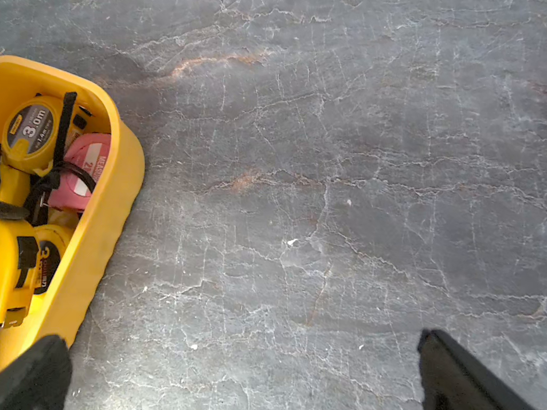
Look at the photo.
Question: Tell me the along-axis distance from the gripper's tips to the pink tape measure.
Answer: Around 191mm

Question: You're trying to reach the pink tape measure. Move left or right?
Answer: Left

